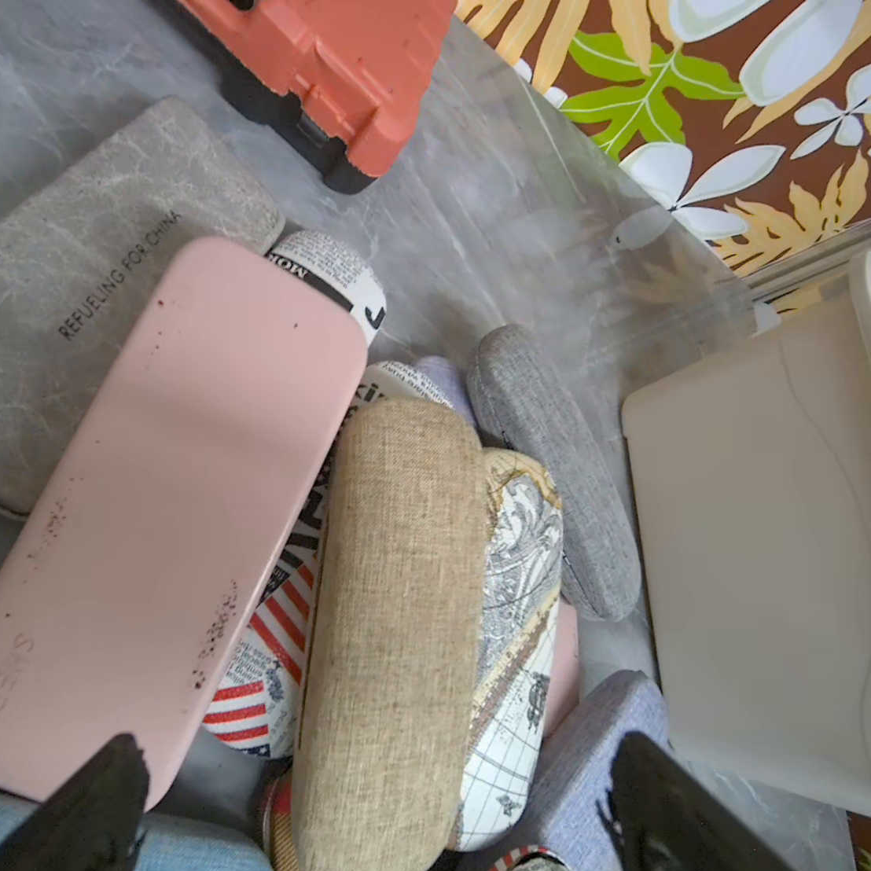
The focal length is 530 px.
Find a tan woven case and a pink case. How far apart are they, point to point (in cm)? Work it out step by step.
Tan woven case: pixel (392, 637), depth ≈ 17.3 cm
Pink case: pixel (156, 505), depth ≈ 15.6 cm
Gap in the image plane ≈ 8.2 cm
Depth gap = 17.3 − 15.6 = 1.7 cm
Total distance = √(gap in the image plane² + depth gap²) = √(8.2² + 1.7²) = 8.4 cm
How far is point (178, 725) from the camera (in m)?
0.16
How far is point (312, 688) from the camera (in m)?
0.17
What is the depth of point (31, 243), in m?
0.17
